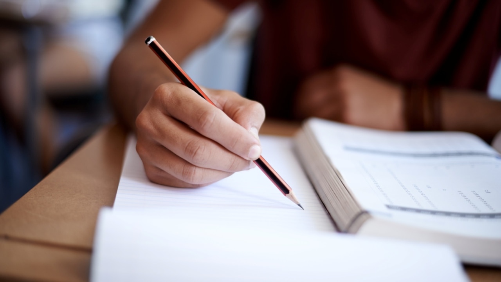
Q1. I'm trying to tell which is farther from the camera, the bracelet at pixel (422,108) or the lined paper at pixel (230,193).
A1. The bracelet

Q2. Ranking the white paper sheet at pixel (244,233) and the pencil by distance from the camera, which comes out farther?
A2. The pencil

